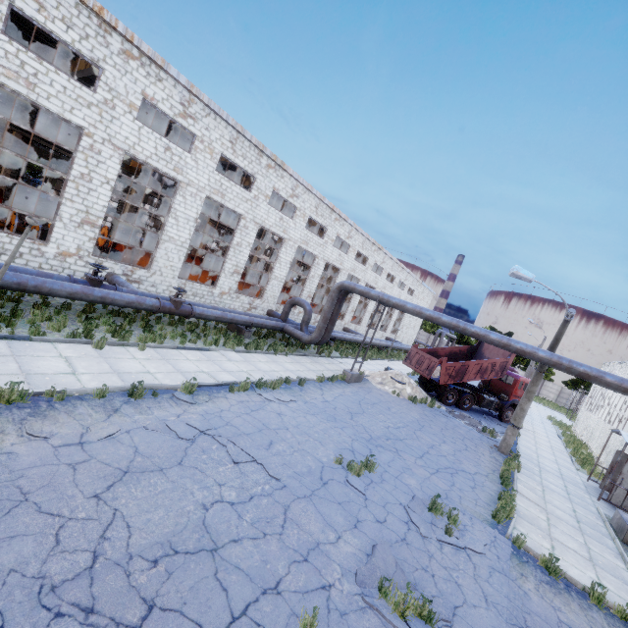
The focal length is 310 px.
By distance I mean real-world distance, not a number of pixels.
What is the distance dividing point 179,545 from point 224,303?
18.2 metres

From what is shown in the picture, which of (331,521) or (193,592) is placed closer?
(193,592)

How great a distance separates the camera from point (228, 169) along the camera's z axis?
28578 millimetres

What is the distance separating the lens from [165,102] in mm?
15008

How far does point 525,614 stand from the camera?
600 cm

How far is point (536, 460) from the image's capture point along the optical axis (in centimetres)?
1683

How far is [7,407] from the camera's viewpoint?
6.08m

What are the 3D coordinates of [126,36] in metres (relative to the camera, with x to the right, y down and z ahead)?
(-7.72, -11.39, 12.90)

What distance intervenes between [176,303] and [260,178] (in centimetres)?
1092

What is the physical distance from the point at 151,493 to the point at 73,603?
188cm

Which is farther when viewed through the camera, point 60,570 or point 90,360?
point 90,360

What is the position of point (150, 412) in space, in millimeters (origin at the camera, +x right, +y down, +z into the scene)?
(-4014, 2423, 7715)

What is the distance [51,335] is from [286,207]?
25.4 meters

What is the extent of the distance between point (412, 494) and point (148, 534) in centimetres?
677

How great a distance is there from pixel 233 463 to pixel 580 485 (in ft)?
59.1

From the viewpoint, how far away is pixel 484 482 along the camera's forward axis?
1138 cm

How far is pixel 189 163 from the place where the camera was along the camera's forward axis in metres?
16.8

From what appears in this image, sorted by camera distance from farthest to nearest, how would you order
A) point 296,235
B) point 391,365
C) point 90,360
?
point 391,365 > point 296,235 > point 90,360

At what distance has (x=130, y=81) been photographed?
45.0ft

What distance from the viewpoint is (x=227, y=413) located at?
9102 millimetres

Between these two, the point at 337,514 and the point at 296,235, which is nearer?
the point at 337,514

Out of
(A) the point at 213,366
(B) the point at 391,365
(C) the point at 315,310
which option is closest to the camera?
(A) the point at 213,366

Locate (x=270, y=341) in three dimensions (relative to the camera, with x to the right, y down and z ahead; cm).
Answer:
(-279, 179, 2005)
